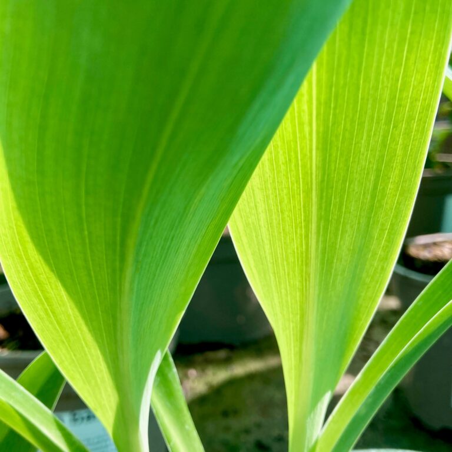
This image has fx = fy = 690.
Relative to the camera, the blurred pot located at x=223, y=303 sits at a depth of 94.0 centimeters.
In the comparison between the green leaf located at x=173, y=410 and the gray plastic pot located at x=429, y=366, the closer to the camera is the green leaf.
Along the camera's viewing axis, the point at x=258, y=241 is 45.8 centimeters out.
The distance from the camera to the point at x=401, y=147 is 41.7 centimeters.
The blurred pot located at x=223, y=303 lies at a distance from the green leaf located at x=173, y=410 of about 45.9 centimeters.
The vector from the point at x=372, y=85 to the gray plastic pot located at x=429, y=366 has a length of 44.9 centimeters.
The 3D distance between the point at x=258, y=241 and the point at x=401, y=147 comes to 11.0 centimeters.
